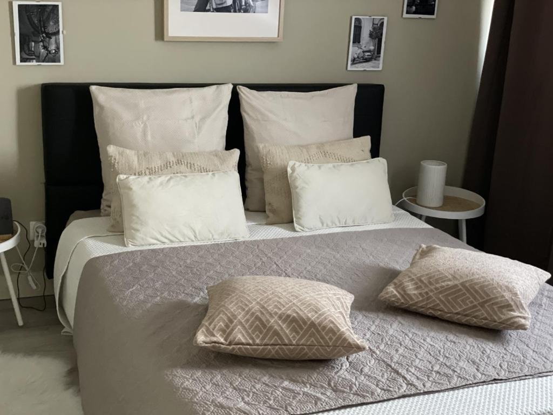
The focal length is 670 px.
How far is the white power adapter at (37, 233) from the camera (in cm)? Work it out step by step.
Edge pixels: (37, 221), (37, 248)
Real size ≈ 12.0 cm
Apparent size = 248 - 221 = 27 px
Depth = focal length * real size / apparent size = 670 * 12.0 / 27 = 297.8 cm
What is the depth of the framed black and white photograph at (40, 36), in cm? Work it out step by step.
Edge pixels: (37, 1), (37, 65)
Real size ≈ 26.0 cm
Apparent size = 65 - 1 = 64 px
Depth = focal length * real size / apparent size = 670 * 26.0 / 64 = 272.2 cm
